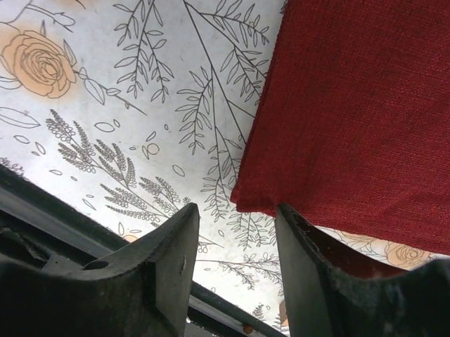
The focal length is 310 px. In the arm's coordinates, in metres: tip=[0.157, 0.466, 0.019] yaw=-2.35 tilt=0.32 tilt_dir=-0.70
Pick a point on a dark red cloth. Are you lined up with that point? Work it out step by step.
Dark red cloth: at (391, 140)
Where the gripper would land: (237, 196)
Error right in the picture ≈ 0.070 m
Error up in the picture ≈ 0.034 m
Picture right, in the arm's axes = (cos(yaw), sin(yaw)) = (cos(-2.35), sin(-2.35)) = (-0.703, -0.711)
Picture up, in the arm's axes = (-sin(yaw), cos(yaw)) = (0.711, -0.703)
Move = error right * picture right + error up * picture up = 0.070 * (-0.703, -0.711) + 0.034 * (0.711, -0.703) = (-0.025, -0.074) m
Goal = tip + move = (0.157, 0.466) + (-0.025, -0.074) = (0.132, 0.392) m
Length of the move = sqrt((-0.025)^2 + (-0.074)^2) = 0.078 m
Lined up (within 0.02 m)? 0.078 >= 0.02, so no
